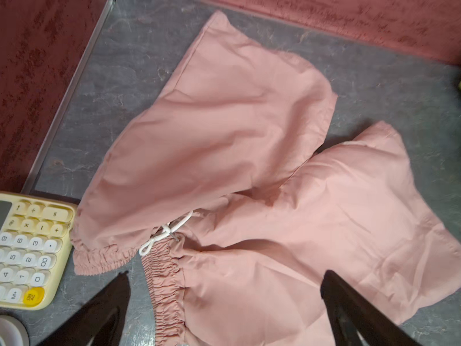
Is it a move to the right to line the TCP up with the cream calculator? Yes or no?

No

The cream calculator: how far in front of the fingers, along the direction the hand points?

11.8 centimeters

